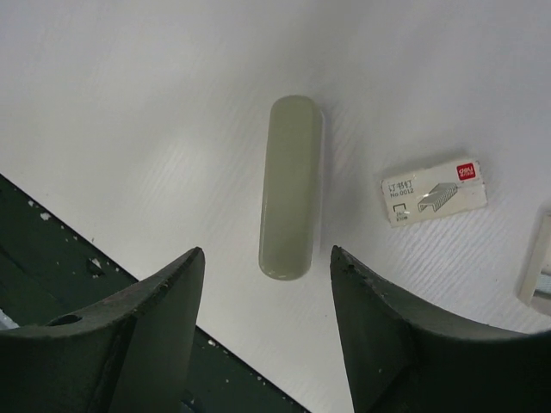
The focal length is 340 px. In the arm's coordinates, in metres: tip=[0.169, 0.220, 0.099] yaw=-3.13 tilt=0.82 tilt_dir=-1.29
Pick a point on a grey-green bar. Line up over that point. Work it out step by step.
Grey-green bar: pixel (291, 198)
Spot straight below the gripper: (287, 239)
Error right in the picture ~ 0.002 m
Error up in the picture ~ 0.022 m
Picture right, in the arm's axes = (cos(yaw), sin(yaw)) = (cos(-3.13), sin(-3.13)) = (-1.000, -0.012)
Picture up, in the arm's axes = (-sin(yaw), cos(yaw)) = (0.012, -1.000)
Move = error right * picture right + error up * picture up = 0.002 * (-1.000, -0.012) + 0.022 * (0.012, -1.000) = (-0.002, -0.022) m
Target = tip + move = (0.169, 0.220) + (-0.002, -0.022) = (0.167, 0.198) m
Length of the move = sqrt((-0.002)**2 + (-0.022)**2) = 0.022 m
Lined up before moving (within 0.02 m)? 0.022 >= 0.02, so no
